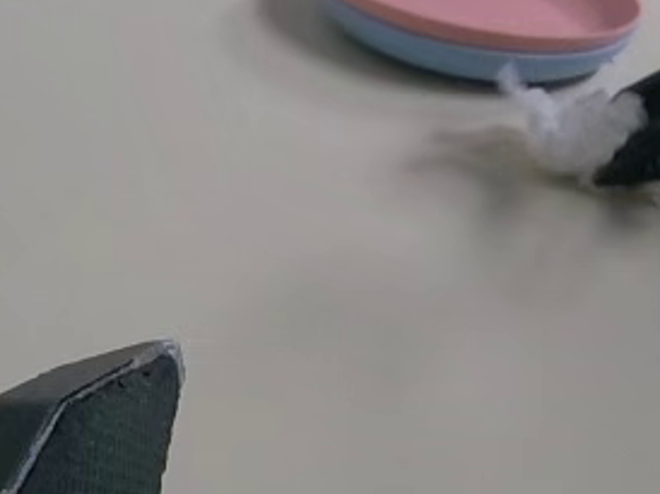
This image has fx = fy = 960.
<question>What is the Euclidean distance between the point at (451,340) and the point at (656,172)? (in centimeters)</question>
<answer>About 13.0 centimeters.</answer>
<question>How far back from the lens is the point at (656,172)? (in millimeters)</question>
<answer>Around 381 millimeters.</answer>
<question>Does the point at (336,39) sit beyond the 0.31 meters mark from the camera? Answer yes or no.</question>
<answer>Yes</answer>
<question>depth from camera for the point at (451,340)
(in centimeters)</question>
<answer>About 31.5 centimeters.</answer>
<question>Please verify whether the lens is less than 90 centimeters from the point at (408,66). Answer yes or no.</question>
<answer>Yes</answer>
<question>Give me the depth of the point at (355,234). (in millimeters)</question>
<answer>Looks like 365 millimeters.</answer>
